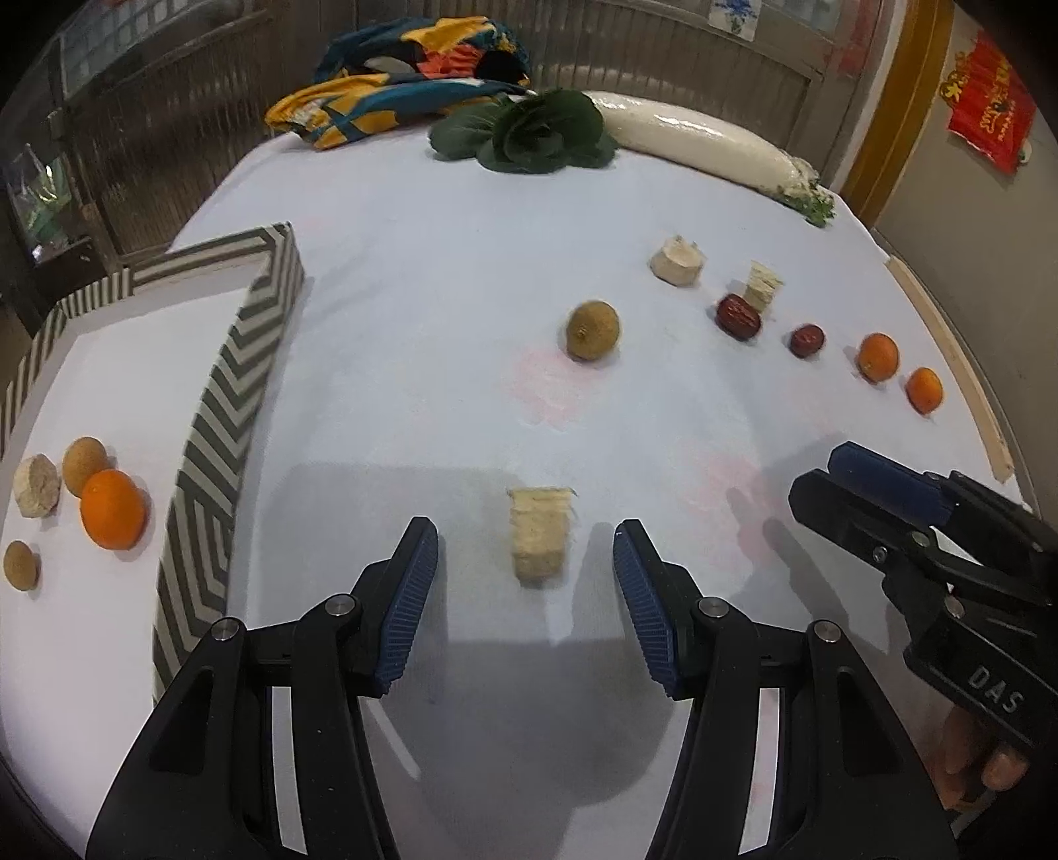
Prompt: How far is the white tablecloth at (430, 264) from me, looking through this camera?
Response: 20.4 cm

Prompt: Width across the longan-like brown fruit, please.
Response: 2.4 cm

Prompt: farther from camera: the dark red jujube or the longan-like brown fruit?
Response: the dark red jujube

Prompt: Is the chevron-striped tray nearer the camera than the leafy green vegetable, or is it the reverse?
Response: the chevron-striped tray

